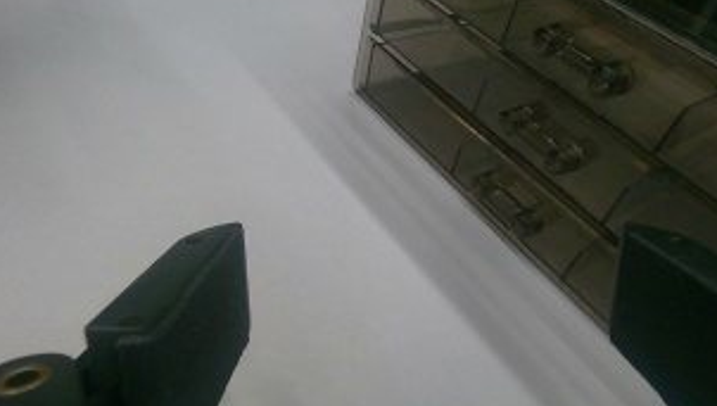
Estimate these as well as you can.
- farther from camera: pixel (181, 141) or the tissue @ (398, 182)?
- I can't spot any tissue.
- Give the pixel coordinates of the smoky three-drawer box.
- (635, 115)
